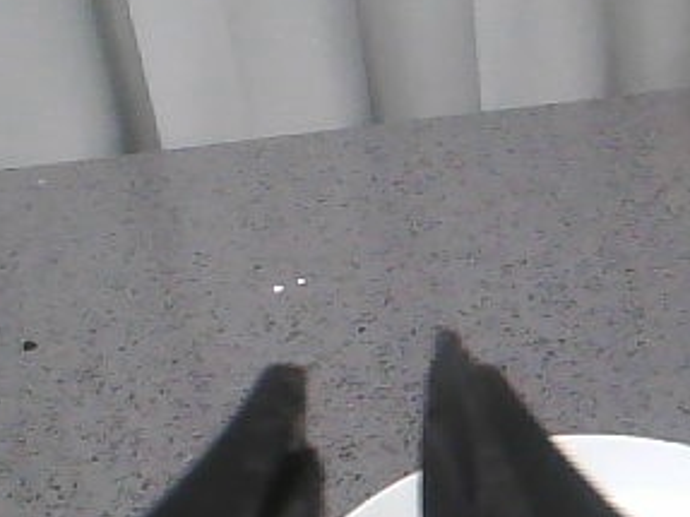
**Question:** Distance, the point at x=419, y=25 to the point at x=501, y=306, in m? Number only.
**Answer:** 0.247

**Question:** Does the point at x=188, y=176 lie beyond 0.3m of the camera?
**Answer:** Yes.

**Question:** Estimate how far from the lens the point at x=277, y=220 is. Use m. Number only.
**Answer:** 0.626

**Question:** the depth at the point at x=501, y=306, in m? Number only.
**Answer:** 0.515

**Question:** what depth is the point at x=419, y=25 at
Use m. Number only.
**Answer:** 0.700

